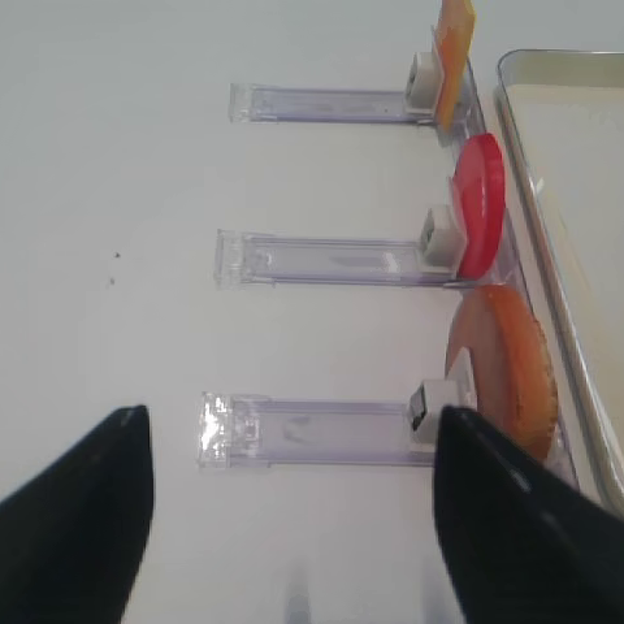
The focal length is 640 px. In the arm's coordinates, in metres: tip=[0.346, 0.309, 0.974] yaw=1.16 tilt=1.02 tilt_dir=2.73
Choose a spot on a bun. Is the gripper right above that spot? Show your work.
Bun: at (505, 368)
Spot straight below the gripper: (293, 621)
Error right in the picture: about 0.086 m
Error up in the picture: about 0.075 m
Picture right, in the arm's axes = (cos(yaw), sin(yaw)) = (cos(1.16), sin(1.16)) = (0.399, 0.917)
Picture up, in the arm's axes = (-sin(yaw), cos(yaw)) = (-0.917, 0.399)
Move = error right * picture right + error up * picture up = 0.086 * (0.399, 0.917) + 0.075 * (-0.917, 0.399) = (-0.034, 0.109) m
Target = tip + move = (0.346, 0.309) + (-0.034, 0.109) = (0.312, 0.418) m
Distance to move = sqrt((-0.034)^2 + 0.109^2) = 0.114 m
Lined up (within 0.02 m)? 0.114 >= 0.02, so no
